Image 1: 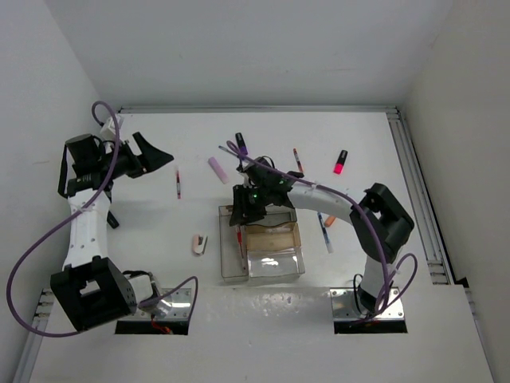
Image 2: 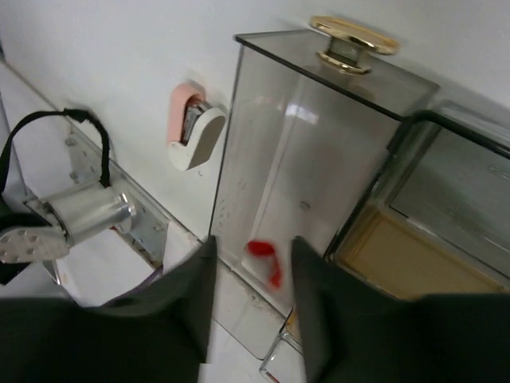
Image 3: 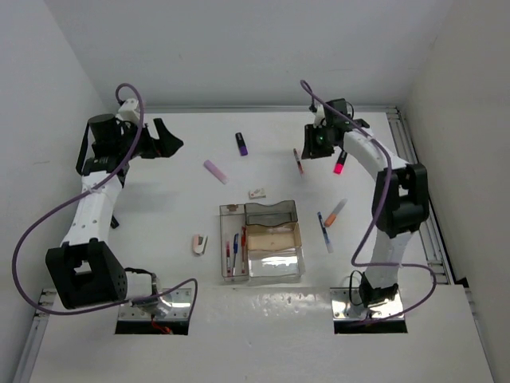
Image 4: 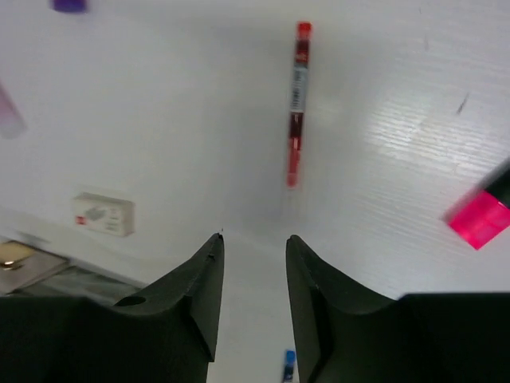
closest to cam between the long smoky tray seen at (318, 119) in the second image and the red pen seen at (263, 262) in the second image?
The nearer one is the long smoky tray.

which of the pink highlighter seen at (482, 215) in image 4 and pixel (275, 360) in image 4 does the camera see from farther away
Farther: pixel (275, 360) in image 4

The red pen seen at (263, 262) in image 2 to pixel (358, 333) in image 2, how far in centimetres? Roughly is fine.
Straight line: 25 cm.

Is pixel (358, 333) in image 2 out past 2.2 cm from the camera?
yes

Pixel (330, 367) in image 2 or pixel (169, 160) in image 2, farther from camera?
Pixel (169, 160) in image 2.

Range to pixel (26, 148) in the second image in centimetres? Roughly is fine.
That's 56 cm.

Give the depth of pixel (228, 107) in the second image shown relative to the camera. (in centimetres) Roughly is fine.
24 cm or so.

